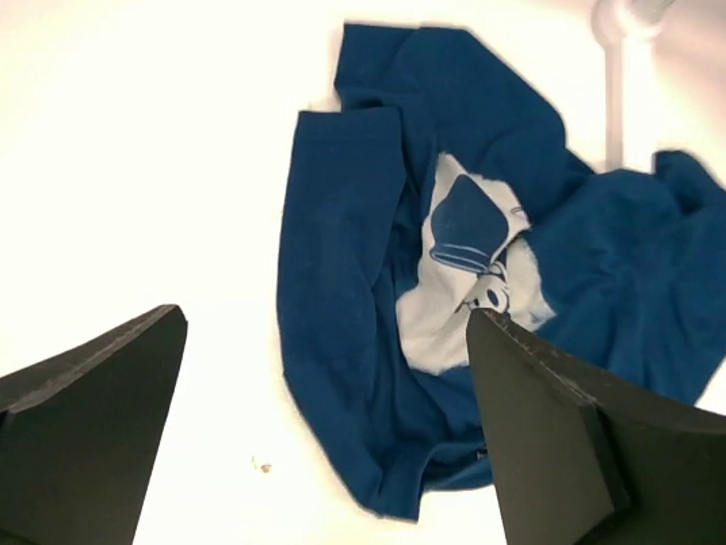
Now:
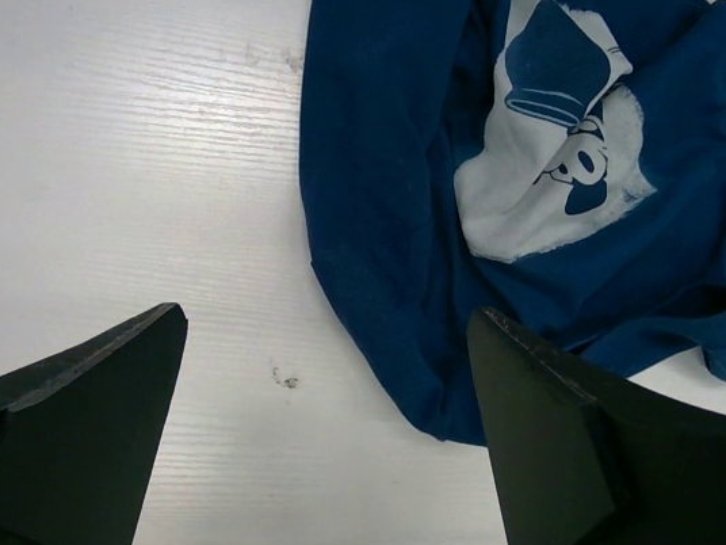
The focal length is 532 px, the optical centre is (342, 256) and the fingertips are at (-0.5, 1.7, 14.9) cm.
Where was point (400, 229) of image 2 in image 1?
[352, 347]
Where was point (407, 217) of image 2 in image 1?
[357, 338]
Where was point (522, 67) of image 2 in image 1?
[443, 227]
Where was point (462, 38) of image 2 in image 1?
[399, 203]
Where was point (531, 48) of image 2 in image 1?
[450, 213]
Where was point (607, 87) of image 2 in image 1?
[508, 241]
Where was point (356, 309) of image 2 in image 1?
[317, 410]
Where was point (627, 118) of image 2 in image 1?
[525, 264]
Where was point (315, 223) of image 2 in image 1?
[287, 342]
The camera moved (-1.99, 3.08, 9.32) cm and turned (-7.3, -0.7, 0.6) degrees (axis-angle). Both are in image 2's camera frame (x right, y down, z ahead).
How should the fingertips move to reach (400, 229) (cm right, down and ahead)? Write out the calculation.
Same point in image 1: (352, 347)
Lens distortion: small
Corrected for the turn = (352, 347) rotated by (7.3, 0.7, -0.6) degrees = (359, 278)
Parallax in y = 278 - 229 = 49 px
Pixels from centre = 278 - 256 = 22 px
Depth = (focal length · move down - pixels from centre · move ahead) / parallax = (532 · 3.08 - 22 · 9.32) / 49 = (1638.56 - 205.04) / 49 = 1433.52 / 49 = 29.3 cm
Right of the camera = (x - centre x) · depth / focal length = (400 - 342) · 29.3 / 532 = 3.2 cm
Down from the camera = (y - centre y) · depth / focal length = (229 - 256) · 29.3 / 532 = -1.5 cm
Offset = (right, down, depth) - fingertips = (3.2, -1.5, 29.3) - (-0.5, 1.7, 14.9) = (3.7, -3.2, 14.4) cm
Between the fingers? no
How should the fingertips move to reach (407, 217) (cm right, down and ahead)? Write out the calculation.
Same point in image 1: (357, 338)
Lens distortion: small
Corrected for the turn = (357, 338) rotated by (7.3, 0.7, -0.6) degrees = (364, 269)
Parallax in y = 269 - 217 = 52 px
Pixels from centre = 269 - 256 = 13 px
Depth = (focal length · move down - pixels from centre · move ahead) / parallax = (532 · 3.08 - 13 · 9.32) / 52 = (1638.56 - 121.16) / 52 = 1517.4 / 52 = 29.2 cm
Right of the camera = (x - centre x) · depth / focal length = (407 - 342) · 29.2 / 532 = 3.6 cm
Down from the camera = (y - centre y) · depth / focal length = (217 - 256) · 29.2 / 532 = -2.1 cm
Offset = (right, down, depth) - fingertips = (3.6, -2.1, 29.2) - (-0.5, 1.7, 14.9) = (4.1, -3.8, 14.3) cm
Between the fingers? no
